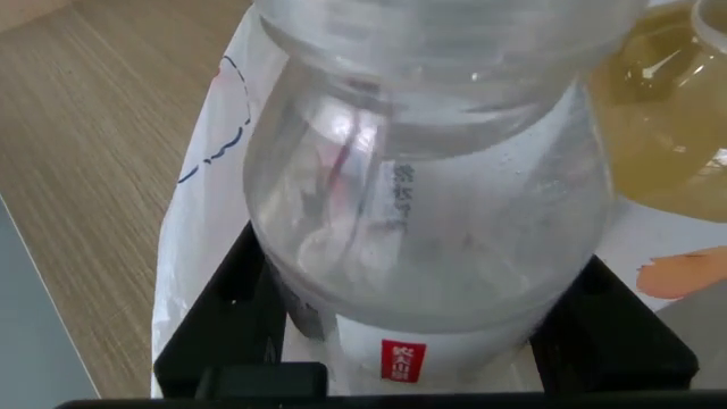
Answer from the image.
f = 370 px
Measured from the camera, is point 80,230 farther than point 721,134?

Yes.

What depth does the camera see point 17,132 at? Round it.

0.30 m.

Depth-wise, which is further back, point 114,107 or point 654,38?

Point 114,107.

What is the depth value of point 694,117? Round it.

0.08 m.

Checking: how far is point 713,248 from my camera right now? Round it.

0.10 m.

